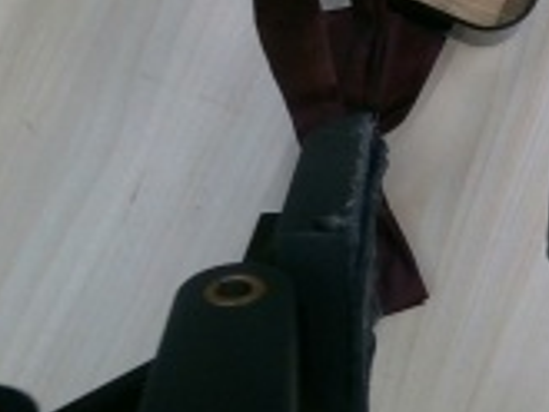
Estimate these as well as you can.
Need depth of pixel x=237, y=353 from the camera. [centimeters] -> 6.6 cm
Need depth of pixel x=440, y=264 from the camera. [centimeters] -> 27.9 cm
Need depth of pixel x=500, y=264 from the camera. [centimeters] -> 27.4 cm
